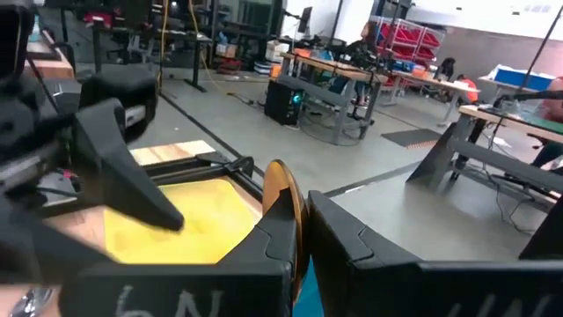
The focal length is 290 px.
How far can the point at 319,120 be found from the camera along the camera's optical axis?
3.889m

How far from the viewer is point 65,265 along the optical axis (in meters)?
0.108

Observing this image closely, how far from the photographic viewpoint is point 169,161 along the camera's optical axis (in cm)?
61.1

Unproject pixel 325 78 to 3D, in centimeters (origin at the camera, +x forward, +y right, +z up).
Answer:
(376.4, 60.1, 100.5)

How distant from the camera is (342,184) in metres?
2.518

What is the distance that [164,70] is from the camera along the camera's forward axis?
15.121ft

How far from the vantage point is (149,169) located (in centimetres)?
56.9

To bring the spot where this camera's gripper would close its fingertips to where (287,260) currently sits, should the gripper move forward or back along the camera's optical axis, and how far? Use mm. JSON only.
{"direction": "back", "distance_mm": 49}

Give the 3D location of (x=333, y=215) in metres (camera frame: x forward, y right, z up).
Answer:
(0.083, 0.016, -0.017)

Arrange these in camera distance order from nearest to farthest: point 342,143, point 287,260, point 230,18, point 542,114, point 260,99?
1. point 287,260
2. point 542,114
3. point 342,143
4. point 260,99
5. point 230,18

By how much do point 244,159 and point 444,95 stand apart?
6580mm

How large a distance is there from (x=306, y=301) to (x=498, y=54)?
6.234m

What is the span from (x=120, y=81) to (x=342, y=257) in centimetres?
16.6

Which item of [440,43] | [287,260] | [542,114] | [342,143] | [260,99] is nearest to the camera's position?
[287,260]

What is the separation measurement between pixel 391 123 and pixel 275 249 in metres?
4.937

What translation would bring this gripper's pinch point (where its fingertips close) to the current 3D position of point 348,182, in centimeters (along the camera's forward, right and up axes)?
(246.4, 60.5, -22.7)

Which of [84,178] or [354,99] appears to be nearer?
[84,178]

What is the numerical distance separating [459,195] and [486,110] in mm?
839

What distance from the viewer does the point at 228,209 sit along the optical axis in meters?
0.467

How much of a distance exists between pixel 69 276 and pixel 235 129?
3.169 meters

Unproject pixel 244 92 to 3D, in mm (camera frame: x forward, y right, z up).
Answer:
(4730, -581, 1029)

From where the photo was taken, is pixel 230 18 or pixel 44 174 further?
pixel 230 18

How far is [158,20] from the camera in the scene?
151.74 inches

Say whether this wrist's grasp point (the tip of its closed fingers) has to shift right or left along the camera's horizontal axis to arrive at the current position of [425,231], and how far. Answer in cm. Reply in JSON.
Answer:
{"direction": "right", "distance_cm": 106.1}

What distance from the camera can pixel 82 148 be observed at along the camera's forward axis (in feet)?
0.481

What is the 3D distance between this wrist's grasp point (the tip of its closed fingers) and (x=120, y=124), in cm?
12.0

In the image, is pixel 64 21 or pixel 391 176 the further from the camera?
pixel 64 21
